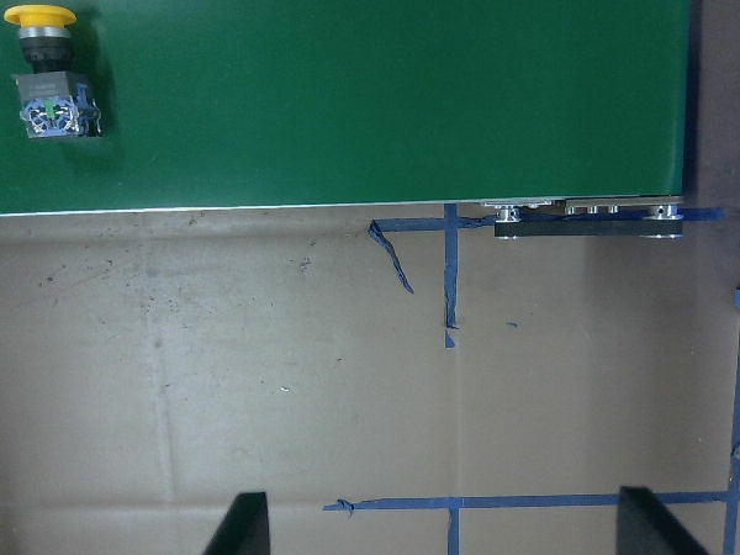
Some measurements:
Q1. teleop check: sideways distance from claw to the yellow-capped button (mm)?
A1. 228mm to the left.

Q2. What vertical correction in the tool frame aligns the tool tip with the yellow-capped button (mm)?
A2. 209mm up.

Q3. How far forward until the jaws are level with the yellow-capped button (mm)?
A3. ~223mm.

